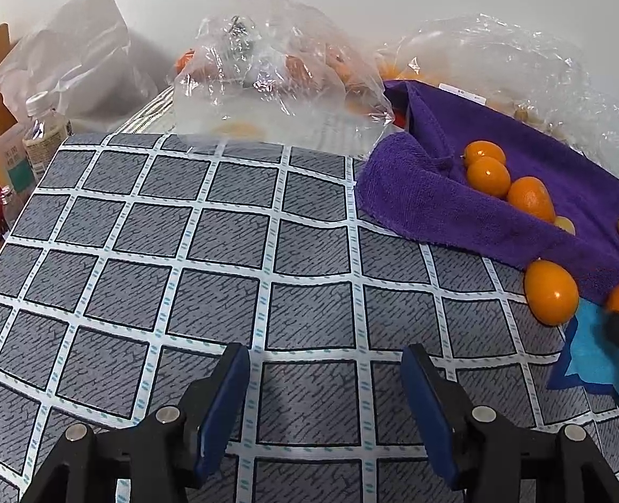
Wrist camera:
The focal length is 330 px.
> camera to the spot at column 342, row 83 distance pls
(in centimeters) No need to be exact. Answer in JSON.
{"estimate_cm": 25}
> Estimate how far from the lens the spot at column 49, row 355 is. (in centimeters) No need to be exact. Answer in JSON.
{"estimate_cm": 10}
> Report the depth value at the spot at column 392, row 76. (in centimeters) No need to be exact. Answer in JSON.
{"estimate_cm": 32}
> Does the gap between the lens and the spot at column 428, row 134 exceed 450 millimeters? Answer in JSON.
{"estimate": false}
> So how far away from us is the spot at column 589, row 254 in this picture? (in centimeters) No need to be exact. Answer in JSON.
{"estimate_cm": 15}
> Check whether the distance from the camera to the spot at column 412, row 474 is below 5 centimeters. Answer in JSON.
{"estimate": false}
